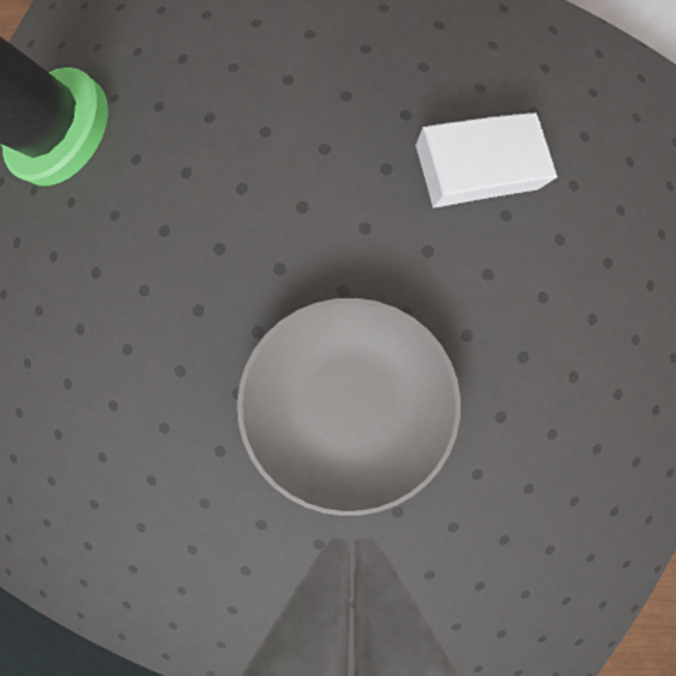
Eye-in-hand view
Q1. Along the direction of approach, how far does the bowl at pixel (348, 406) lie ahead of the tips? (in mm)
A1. Around 175 millimetres

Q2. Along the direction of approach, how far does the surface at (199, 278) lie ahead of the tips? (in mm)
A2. Around 180 millimetres

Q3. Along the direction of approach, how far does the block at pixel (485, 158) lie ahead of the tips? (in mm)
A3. Around 151 millimetres

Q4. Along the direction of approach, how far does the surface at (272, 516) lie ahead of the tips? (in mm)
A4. Around 176 millimetres

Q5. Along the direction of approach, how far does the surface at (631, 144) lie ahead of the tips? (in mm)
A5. Around 187 millimetres

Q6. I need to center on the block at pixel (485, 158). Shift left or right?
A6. Right

